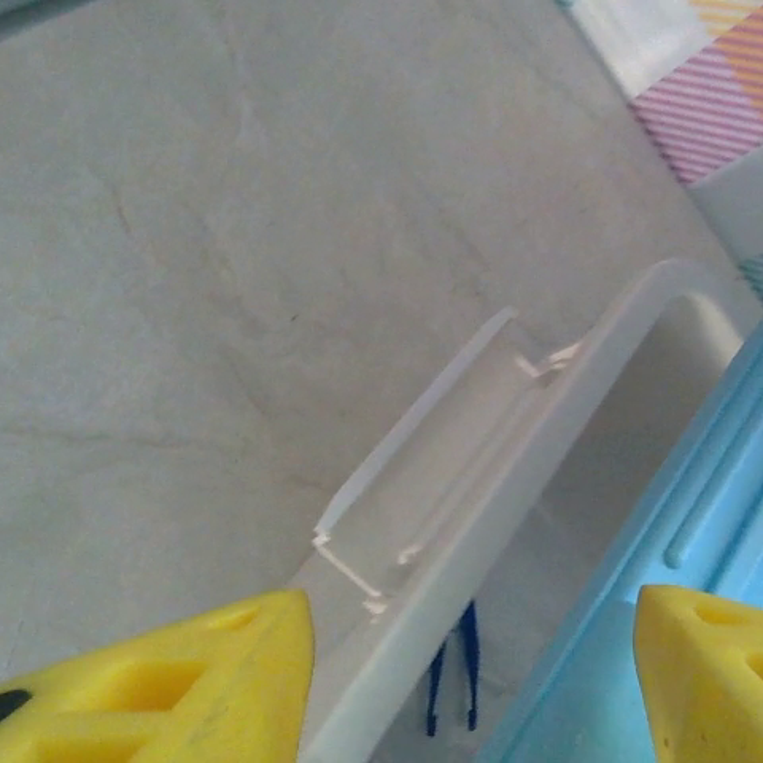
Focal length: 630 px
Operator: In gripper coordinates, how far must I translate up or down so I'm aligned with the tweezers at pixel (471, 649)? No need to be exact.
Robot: Down: 20 centimeters
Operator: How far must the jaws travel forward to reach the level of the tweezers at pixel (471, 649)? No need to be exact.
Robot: Approximately 17 centimeters
